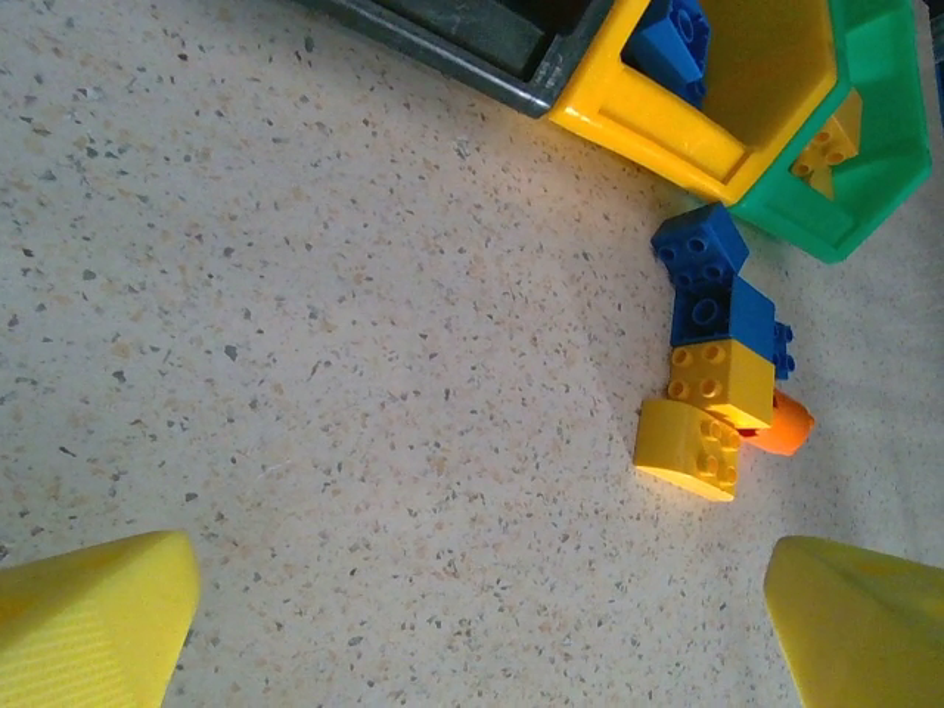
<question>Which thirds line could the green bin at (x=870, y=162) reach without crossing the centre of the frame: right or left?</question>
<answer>right</answer>
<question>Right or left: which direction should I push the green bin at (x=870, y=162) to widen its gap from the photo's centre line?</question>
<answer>right</answer>
